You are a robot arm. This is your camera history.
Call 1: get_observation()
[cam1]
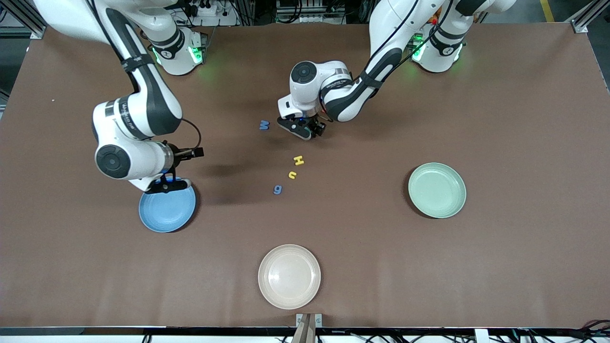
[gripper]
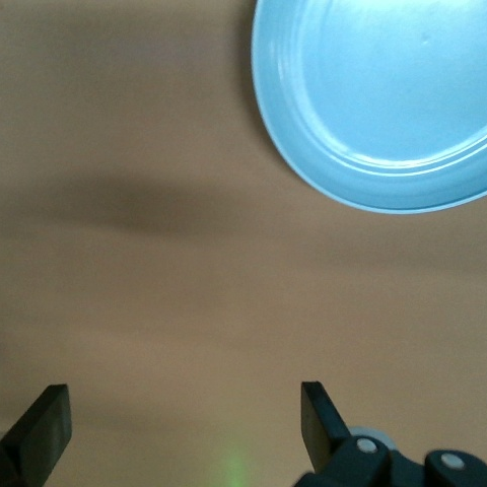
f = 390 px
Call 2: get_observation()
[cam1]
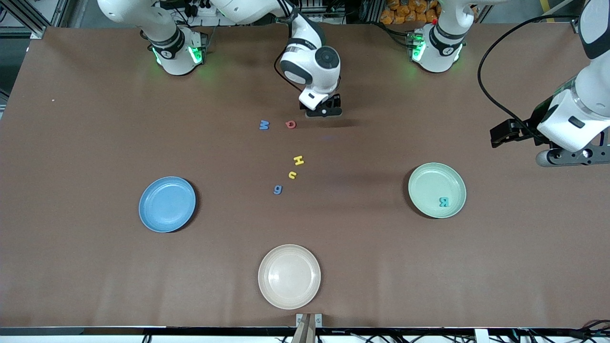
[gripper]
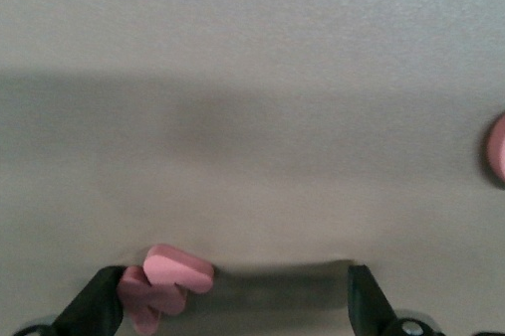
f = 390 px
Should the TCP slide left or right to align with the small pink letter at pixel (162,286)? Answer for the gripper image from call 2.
left
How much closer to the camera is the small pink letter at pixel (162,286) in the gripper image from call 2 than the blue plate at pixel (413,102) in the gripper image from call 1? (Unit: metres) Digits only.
0.098
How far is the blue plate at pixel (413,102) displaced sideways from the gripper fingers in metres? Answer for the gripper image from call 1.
0.133 right
